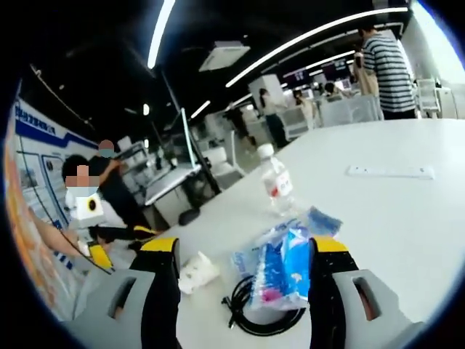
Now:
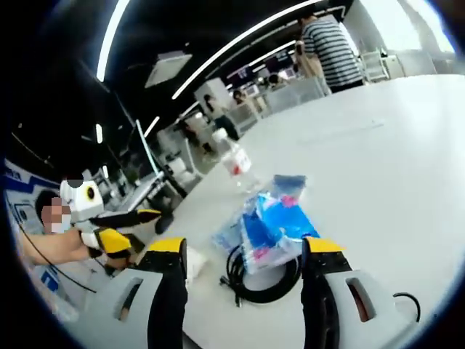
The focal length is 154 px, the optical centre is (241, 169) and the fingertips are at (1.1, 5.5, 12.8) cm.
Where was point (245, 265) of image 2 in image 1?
[252, 296]
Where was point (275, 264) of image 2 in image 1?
[280, 309]
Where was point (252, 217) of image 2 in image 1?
[276, 250]
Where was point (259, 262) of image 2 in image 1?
[263, 304]
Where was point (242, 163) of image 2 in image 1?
[282, 186]
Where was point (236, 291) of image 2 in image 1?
[233, 315]
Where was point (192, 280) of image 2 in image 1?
[198, 287]
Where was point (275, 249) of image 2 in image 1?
[284, 298]
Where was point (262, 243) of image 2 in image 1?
[274, 284]
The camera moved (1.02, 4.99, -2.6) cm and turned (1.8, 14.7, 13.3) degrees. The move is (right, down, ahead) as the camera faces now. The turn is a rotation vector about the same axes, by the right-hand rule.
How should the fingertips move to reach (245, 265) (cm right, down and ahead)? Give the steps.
Same point in image 1: (252, 296)
Lens distortion: too large to triangulate
Depth by eye ≈ 17.5 cm
Right of the camera ≈ 0.6 cm
Down from the camera ≈ 12.8 cm
From the fingertips = (right, down, depth) − fingertips = (0.6, 12.8, 17.5) − (1.1, 5.5, 12.8) = (-0.5, 7.3, 4.7) cm
Between the fingers? no
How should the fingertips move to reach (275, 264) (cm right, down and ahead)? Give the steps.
Same point in image 1: (280, 309)
Lens distortion: too large to triangulate
Depth by eye ≈ 15.9 cm
Right of the camera ≈ 4.2 cm
Down from the camera ≈ 11.7 cm
From the fingertips = (right, down, depth) − fingertips = (4.2, 11.7, 15.9) − (1.1, 5.5, 12.8) = (3.1, 6.2, 3.1) cm
Between the fingers? no
